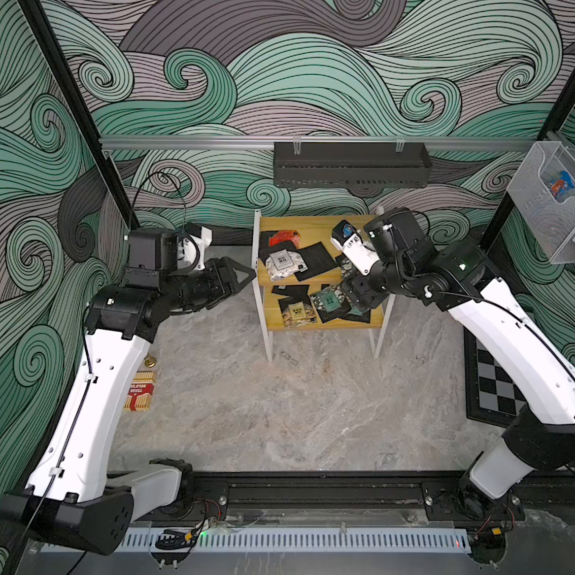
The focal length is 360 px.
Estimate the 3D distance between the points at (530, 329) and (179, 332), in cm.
86.3
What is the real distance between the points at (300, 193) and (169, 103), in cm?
43.3
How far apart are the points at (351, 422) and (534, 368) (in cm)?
52.6
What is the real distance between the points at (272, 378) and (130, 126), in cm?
76.5
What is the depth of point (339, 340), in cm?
100.5
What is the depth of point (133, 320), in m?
0.44
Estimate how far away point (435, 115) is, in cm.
93.7
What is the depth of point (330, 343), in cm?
99.9
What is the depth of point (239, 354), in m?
0.98
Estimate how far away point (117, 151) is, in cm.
101.0
